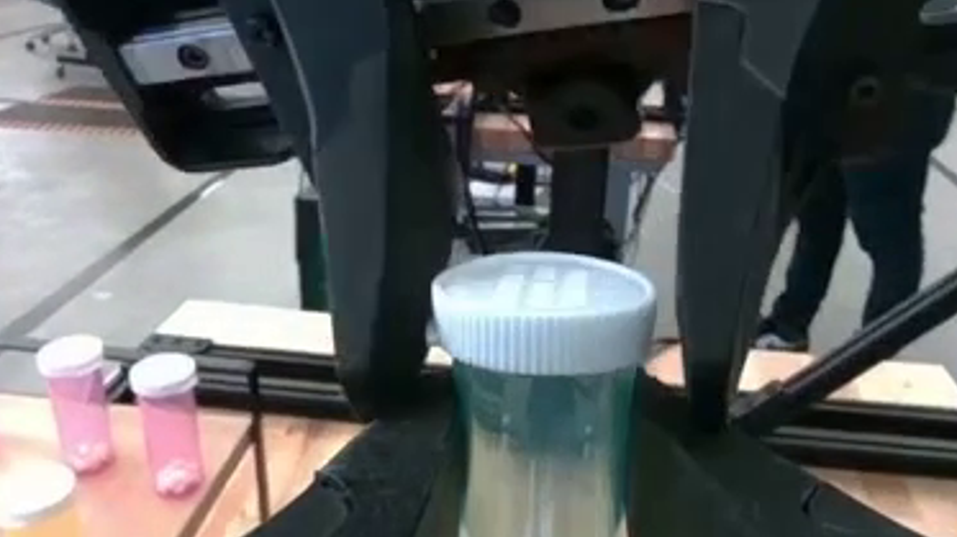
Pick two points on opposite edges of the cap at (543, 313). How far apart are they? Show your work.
Real size ≈ 2.6 cm
Edges: (434, 313), (652, 313)
Size in the image = 652 − 434 = 218 px
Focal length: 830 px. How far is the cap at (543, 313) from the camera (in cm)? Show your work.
Distance from the camera = focal length × real size ÷ size in the image = 830 × 2.6 ÷ 218 = 9.9 cm
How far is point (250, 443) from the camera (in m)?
0.426
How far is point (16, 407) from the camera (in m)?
0.432
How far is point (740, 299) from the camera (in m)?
0.099
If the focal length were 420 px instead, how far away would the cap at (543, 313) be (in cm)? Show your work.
Distance from the camera = focal length × real size ÷ size in the image = 420 × 2.6 ÷ 218 = 5.0 cm
